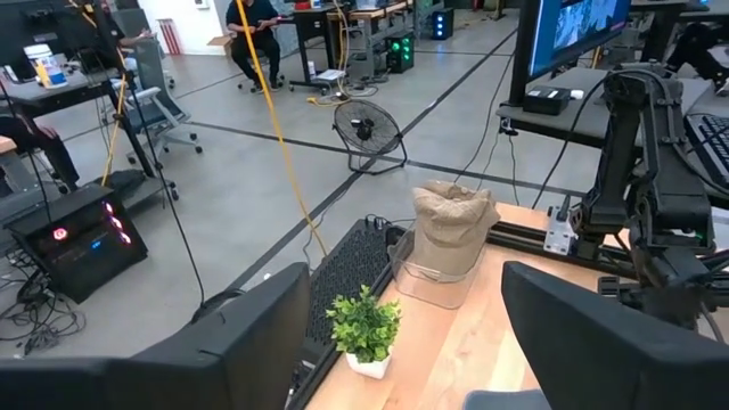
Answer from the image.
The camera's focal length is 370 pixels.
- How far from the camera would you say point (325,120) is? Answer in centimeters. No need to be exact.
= 413
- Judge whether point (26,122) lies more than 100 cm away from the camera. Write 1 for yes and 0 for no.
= 1
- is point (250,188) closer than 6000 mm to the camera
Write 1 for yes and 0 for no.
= 1
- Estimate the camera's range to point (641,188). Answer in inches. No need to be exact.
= 21
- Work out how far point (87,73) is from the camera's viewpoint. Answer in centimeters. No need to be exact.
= 226
